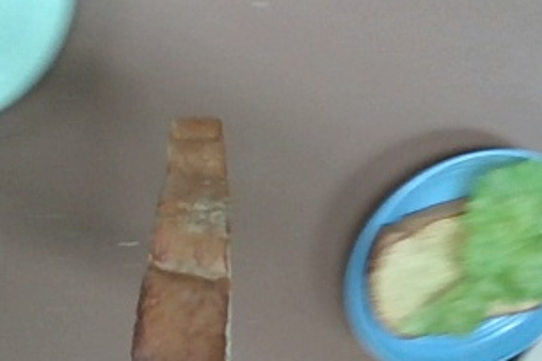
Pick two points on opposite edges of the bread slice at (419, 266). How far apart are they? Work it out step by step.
Real span ~ 7.0 cm
Edges: (368, 266), (462, 266)
Span in pixels = 462 - 368 = 94 px
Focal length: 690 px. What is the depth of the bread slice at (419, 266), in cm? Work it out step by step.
Distance = focal length * real span / span in pixels = 690 * 7.0 / 94 = 51.4 cm
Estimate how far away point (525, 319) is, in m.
0.53
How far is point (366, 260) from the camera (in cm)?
49.9
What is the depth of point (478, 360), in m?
0.54
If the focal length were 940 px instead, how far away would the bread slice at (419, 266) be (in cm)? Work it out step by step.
Distance = focal length * real span / span in pixels = 940 * 7.0 / 94 = 70.0 cm
